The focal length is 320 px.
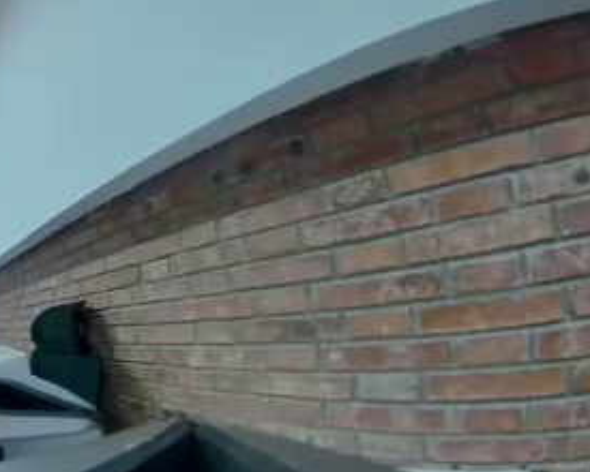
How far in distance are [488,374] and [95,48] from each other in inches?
41.94

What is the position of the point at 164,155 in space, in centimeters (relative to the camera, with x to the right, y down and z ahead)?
(-25.4, -16.6, 60.6)

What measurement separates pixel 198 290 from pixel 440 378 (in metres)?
0.52

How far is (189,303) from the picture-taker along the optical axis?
71.8 cm

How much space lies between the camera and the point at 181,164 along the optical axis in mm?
726

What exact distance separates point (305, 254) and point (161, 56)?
47.6 centimetres

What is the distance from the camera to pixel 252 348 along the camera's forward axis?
0.64m

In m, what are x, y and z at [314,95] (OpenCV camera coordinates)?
(0.038, -0.233, 0.534)

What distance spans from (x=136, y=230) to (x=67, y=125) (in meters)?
0.35

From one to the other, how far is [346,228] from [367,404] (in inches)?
12.27

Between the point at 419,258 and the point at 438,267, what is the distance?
0.106 ft

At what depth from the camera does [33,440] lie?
117 mm

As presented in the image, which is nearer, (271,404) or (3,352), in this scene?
(271,404)

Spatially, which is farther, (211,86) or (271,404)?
(271,404)

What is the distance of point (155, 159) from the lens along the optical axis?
0.61 m

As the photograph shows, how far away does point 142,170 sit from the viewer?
64.6 centimetres

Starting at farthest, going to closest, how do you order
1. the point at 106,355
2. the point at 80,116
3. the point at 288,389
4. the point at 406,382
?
the point at 106,355
the point at 80,116
the point at 288,389
the point at 406,382

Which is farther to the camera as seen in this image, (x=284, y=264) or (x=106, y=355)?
(x=106, y=355)

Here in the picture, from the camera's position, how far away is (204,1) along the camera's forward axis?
524 millimetres

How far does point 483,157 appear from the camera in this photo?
0.48 meters

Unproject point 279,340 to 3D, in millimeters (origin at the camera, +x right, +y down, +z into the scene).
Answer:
(-25, 203, 618)

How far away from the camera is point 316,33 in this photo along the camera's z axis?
44.3 centimetres

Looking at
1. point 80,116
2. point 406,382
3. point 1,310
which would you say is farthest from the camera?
point 1,310
